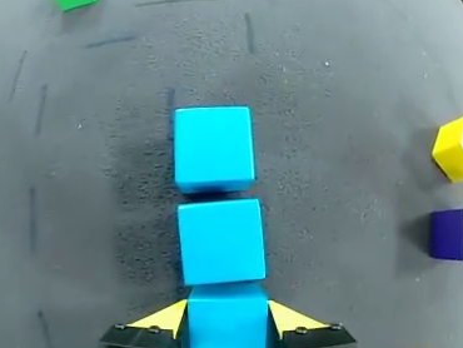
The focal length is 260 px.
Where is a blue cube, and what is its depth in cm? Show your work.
Pixel: (213, 145)
Edge pixels: (174, 151), (251, 147)
Span in the image = √((251 − 174)² + (151 − 147)²) = 77 px
Physical span ≈ 2.9 cm
Distance = focal length × physical span ÷ span in the image = 260 × 2.9 ÷ 77 = 9.8 cm
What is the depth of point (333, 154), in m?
0.131
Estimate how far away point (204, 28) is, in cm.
13.4
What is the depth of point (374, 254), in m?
0.127
